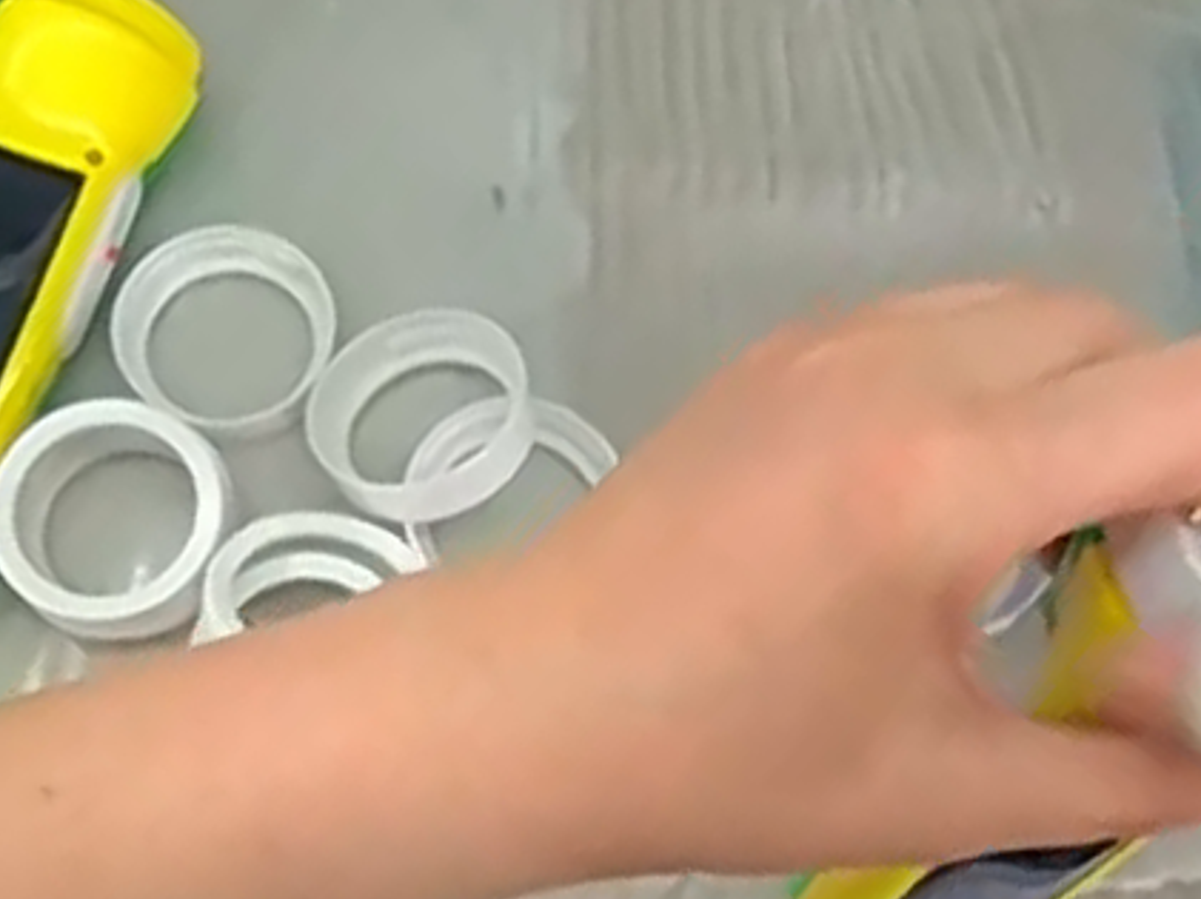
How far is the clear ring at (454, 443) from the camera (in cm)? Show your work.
Edges: (302, 418), (535, 418)
True span ≈ 5.6 cm
Span in pixels = 535 - 302 = 233 px
Focal length ≈ 1740 px
Distance from the camera = focal length * true span / span in pixels = 1740 * 5.6 / 233 = 41.8 cm
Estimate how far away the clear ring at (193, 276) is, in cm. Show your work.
Edges: (109, 333), (338, 333)
True span ≈ 5.6 cm
Span in pixels = 338 - 109 = 229 px
Distance from the camera = focal length * true span / span in pixels = 1740 * 5.6 / 229 = 42.6 cm
